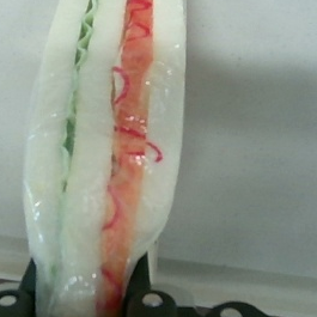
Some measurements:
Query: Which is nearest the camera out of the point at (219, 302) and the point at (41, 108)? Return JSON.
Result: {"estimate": "point at (41, 108)"}
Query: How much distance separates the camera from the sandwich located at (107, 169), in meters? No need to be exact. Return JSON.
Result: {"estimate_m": 0.13}
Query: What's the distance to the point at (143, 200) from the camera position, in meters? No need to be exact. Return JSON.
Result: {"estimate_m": 0.13}
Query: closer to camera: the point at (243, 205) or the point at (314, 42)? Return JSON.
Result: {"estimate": "point at (314, 42)"}
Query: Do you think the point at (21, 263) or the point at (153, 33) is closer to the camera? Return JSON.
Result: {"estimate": "point at (153, 33)"}
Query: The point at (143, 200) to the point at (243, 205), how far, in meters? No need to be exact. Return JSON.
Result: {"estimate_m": 0.11}
